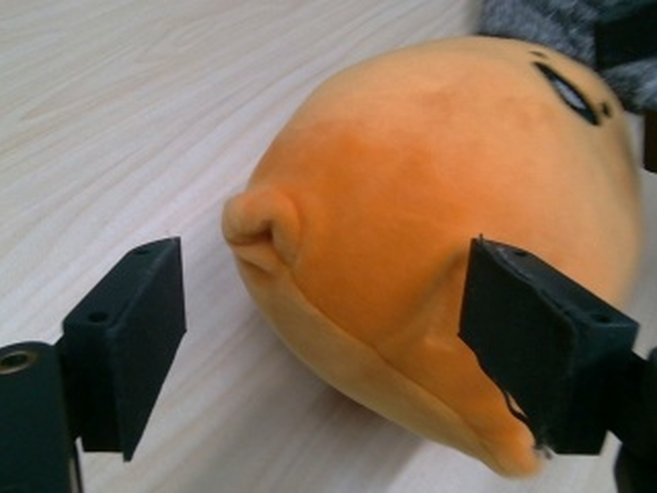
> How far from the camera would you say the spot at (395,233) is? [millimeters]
101 mm.
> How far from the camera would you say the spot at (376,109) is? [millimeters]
124 mm.
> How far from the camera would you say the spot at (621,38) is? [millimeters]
185 mm.
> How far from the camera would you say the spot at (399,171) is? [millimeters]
112 mm.
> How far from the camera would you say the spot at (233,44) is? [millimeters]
278 mm.
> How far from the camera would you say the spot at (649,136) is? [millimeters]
144 mm.
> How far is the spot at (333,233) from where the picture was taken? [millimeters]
112 mm.
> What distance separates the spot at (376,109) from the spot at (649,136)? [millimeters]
86 mm.
